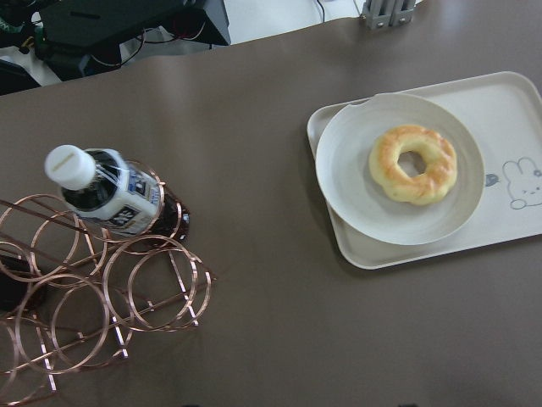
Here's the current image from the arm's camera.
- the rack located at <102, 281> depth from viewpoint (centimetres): 46
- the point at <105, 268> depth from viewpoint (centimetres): 45
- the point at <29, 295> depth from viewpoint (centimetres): 46
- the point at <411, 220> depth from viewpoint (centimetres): 46
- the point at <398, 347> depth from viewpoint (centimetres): 42
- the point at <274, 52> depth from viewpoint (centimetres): 57
